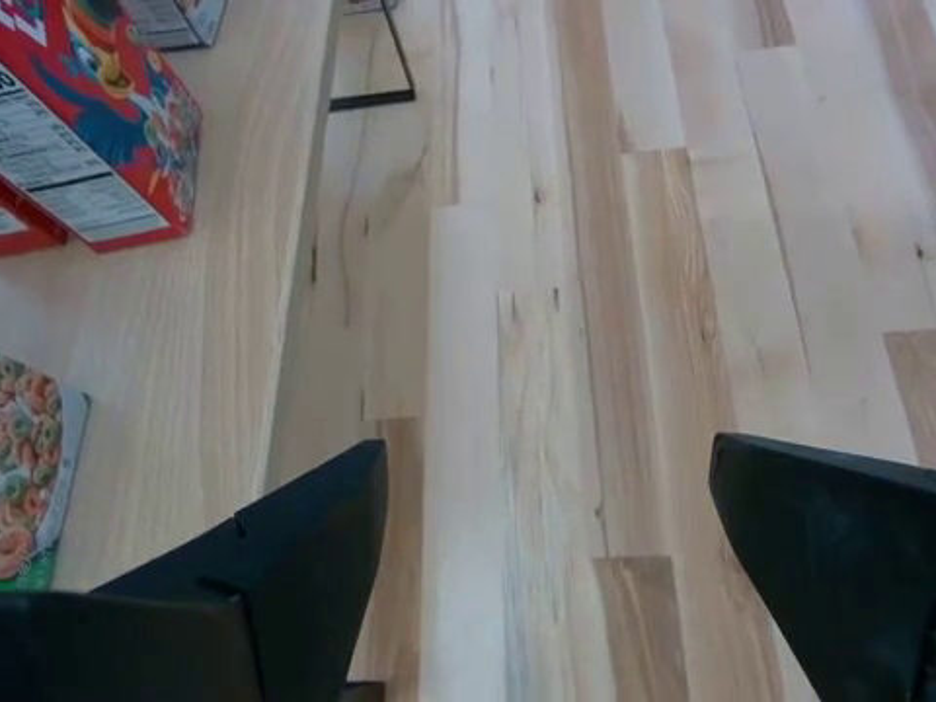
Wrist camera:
**Along the horizontal axis, is the gripper to the left of the red box at pixel (30,77)? Reply YES or NO.**
NO.

**Down or up — which way should the gripper shift in the frame to retreat from the red box at pixel (30,77)?**
Down.

**Can you tell me whether moving the gripper 2 inches forward would leave its fingertips short of the red box at pixel (30,77)? Reply YES or NO.**
YES.

